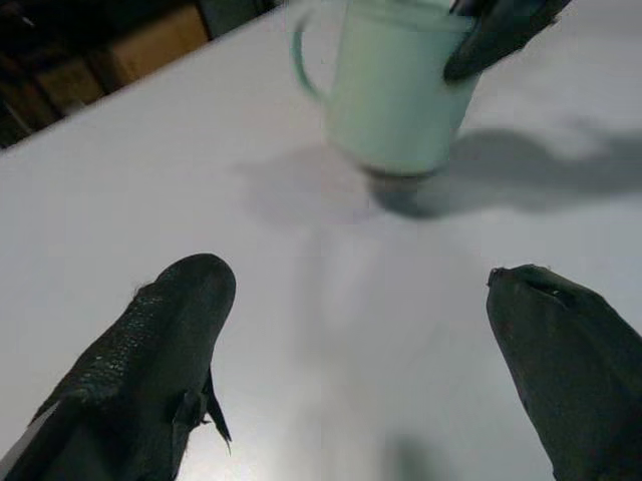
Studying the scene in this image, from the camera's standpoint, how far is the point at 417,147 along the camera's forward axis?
8.87 inches

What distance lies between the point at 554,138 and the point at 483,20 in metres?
0.146

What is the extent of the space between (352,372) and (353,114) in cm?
13.6

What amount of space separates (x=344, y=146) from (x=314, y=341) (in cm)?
11.1

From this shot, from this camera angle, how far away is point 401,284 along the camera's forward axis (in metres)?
0.232

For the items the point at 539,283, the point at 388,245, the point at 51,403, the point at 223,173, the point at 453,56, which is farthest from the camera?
the point at 223,173

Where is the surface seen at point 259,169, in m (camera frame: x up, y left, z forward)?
(0.058, 0.053, 0.336)

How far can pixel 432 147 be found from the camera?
22.8cm

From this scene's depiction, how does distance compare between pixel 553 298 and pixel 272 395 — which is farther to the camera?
pixel 272 395

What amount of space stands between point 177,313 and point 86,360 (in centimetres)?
1.5

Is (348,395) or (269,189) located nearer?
(348,395)

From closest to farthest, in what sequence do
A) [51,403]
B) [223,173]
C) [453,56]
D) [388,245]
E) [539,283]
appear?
1. [51,403]
2. [539,283]
3. [453,56]
4. [388,245]
5. [223,173]

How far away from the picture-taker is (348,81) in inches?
8.65

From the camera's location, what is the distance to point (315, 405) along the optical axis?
7.72 inches

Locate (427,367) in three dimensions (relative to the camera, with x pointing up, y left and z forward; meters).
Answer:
(-0.061, -0.049, 0.196)

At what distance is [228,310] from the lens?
97mm

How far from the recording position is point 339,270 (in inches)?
9.80

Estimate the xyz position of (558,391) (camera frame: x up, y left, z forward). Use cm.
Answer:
(-2.8, -4.3, 7.5)

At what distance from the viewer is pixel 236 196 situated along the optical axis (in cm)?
31.9

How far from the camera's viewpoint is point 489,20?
0.573 ft

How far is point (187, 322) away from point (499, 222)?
0.219 meters

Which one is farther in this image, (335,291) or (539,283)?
(335,291)

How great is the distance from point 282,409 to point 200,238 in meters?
0.145
